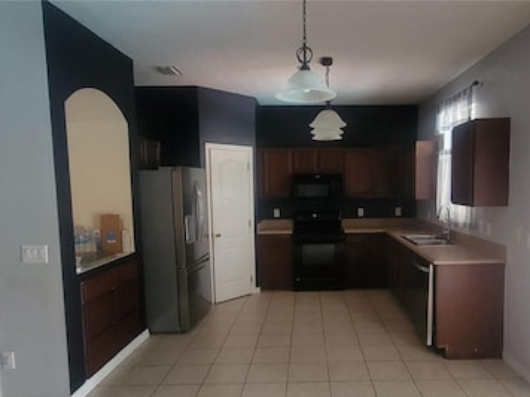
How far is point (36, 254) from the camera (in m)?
2.557
